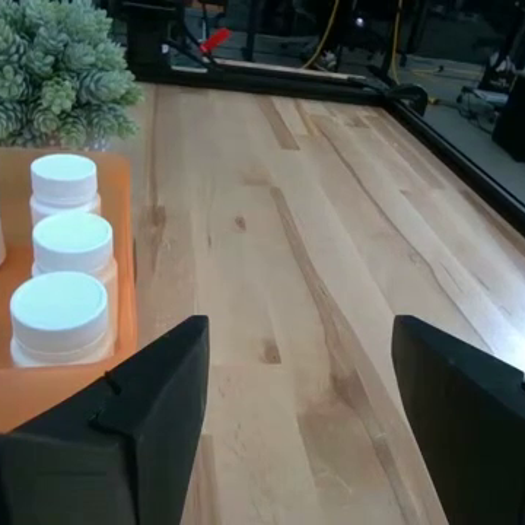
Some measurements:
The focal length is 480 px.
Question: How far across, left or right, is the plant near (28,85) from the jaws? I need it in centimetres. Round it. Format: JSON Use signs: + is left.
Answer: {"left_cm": 17}

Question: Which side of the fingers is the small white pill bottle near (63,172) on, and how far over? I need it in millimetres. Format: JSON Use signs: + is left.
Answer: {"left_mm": 112}

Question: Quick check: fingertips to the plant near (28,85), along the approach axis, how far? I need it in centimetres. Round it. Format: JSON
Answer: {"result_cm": 24}

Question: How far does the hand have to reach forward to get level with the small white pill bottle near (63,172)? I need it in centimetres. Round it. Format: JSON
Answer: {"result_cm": 14}

